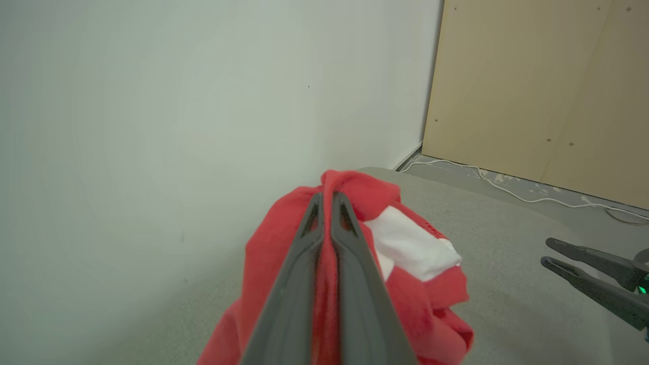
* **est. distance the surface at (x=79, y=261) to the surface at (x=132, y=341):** 0.153 metres.
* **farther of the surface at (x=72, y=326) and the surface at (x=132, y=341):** The surface at (x=72, y=326).
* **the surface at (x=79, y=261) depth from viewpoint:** 0.341 metres.
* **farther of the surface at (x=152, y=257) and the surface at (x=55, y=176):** The surface at (x=152, y=257).
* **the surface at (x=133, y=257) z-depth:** 0.401 metres.
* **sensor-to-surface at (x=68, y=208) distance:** 0.319 metres.
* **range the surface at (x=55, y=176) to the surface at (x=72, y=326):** 0.228 metres.
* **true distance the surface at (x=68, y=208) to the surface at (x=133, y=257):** 0.123 metres.
